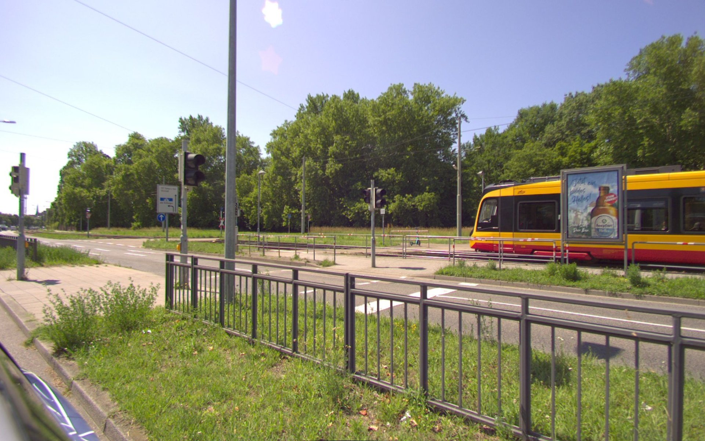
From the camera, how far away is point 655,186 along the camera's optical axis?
42.4ft

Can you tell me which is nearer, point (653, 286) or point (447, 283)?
point (653, 286)

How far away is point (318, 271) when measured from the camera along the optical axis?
13452 millimetres

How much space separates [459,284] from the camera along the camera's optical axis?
33.7ft

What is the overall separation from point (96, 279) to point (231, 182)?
659 centimetres

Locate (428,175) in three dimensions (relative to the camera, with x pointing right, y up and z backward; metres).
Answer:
(11.75, 6.13, -53.00)

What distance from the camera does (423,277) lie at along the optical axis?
11.7 metres

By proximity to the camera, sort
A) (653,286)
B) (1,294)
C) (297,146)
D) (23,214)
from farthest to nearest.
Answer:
(297,146) > (23,214) > (653,286) > (1,294)

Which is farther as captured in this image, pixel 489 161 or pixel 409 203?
pixel 489 161

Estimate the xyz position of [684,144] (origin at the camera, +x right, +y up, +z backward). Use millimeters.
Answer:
(35083, 7586, -38117)

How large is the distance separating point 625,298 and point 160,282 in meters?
11.1

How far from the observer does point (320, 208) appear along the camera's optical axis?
181ft

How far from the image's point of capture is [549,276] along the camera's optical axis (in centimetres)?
971

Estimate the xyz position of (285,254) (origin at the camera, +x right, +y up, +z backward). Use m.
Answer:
(-3.30, -1.83, -19.48)

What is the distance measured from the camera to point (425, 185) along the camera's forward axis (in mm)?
52457

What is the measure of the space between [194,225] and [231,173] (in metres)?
79.1

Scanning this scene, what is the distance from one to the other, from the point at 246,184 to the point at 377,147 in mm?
27290

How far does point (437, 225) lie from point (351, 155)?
16.9m

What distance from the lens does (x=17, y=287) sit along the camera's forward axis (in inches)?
342

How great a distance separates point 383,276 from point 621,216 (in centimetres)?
656

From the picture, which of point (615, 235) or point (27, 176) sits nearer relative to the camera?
point (615, 235)

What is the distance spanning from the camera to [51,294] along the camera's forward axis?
745 centimetres

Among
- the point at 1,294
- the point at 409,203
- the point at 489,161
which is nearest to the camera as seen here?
the point at 1,294
